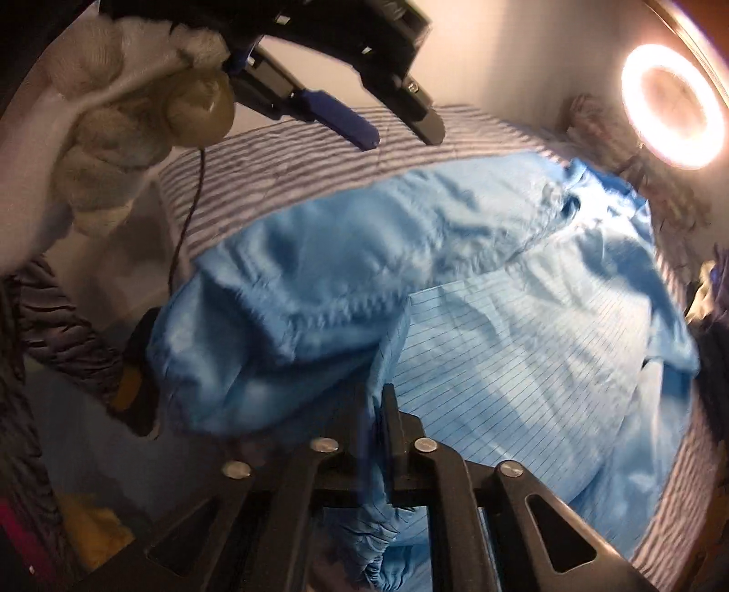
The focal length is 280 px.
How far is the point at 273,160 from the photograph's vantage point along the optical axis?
1.029 ft

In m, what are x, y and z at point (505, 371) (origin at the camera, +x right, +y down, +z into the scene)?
(0.094, 0.041, 0.171)

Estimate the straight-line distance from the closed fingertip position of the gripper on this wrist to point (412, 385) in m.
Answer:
0.04

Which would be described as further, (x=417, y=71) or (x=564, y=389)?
(x=417, y=71)

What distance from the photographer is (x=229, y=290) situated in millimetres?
166

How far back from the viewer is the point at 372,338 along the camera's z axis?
0.17 meters

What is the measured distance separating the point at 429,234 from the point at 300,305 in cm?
13.0

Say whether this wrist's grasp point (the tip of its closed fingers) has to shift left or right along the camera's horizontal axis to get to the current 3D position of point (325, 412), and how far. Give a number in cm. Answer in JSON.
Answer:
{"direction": "left", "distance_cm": 2.4}

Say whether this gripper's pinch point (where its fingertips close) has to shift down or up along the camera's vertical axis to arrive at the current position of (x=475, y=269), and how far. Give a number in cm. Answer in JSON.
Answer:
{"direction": "up", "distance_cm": 7.0}

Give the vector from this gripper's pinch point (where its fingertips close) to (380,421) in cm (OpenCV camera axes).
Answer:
(0.4, 0.5, -3.0)

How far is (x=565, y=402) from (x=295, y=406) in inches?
7.20

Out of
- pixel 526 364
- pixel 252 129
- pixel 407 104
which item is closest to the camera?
pixel 407 104

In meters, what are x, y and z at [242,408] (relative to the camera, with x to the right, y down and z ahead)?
(-0.069, 0.055, 0.141)

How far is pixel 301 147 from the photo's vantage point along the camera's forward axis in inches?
13.06

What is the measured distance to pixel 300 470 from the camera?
0.211 feet

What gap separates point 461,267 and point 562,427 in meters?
0.15

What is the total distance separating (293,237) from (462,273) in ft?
0.45

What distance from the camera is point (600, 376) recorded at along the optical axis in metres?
0.17

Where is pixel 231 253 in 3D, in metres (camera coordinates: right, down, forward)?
(-0.103, -0.044, 0.195)

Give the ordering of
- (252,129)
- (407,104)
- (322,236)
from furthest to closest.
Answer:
(252,129), (322,236), (407,104)

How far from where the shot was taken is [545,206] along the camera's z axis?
28.9 cm

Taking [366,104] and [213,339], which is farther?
[366,104]

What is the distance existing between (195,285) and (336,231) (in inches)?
4.66

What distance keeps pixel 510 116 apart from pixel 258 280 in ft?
3.04

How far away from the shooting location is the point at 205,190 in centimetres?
27.8

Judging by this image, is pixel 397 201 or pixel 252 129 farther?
pixel 252 129

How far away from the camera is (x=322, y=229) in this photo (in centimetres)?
22.2
